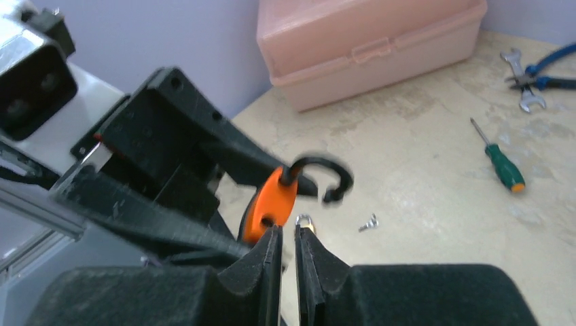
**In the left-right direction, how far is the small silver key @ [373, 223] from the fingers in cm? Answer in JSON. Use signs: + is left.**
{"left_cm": -13}

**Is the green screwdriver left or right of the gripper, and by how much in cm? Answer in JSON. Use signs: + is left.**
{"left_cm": -32}

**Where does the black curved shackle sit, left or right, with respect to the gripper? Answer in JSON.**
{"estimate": "right"}

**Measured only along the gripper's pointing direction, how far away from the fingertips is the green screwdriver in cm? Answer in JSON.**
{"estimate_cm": 20}

